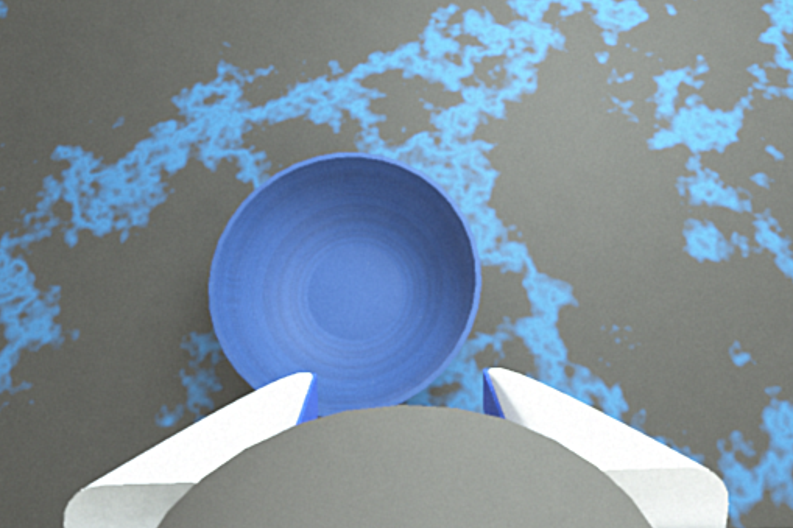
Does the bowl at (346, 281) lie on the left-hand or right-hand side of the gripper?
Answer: Left
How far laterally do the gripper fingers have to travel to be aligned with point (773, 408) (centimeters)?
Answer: Right by 22.6cm
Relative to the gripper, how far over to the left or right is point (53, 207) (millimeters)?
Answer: Left by 246mm
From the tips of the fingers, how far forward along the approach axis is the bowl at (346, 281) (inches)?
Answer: 8.5in
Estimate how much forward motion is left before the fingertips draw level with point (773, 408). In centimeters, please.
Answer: 16.4cm
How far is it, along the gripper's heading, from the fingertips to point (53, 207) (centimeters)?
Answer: 26.1cm
